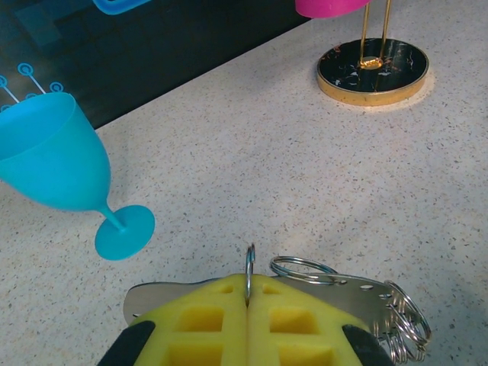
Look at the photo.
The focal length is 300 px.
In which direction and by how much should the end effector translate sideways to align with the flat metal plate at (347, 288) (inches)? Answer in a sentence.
The side offset from the fingertips to the flat metal plate at (347, 288) works out to 1.4 in right.
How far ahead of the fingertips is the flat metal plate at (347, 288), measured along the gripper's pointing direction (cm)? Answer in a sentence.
For the fingertips to be even with the flat metal plate at (347, 288), the arm must advance 0.8 cm.
